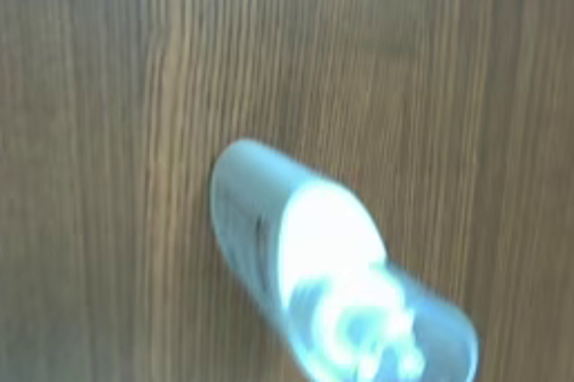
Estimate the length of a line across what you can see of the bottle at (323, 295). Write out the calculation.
True span ≈ 3.9 cm
Edge pixels: (279, 337), (383, 241)
Span in the image = √((383 − 279)² + (337 − 241)²) = 142 px
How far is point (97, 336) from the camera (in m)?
0.284
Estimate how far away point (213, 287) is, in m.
0.293
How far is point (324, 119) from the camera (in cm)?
28.7
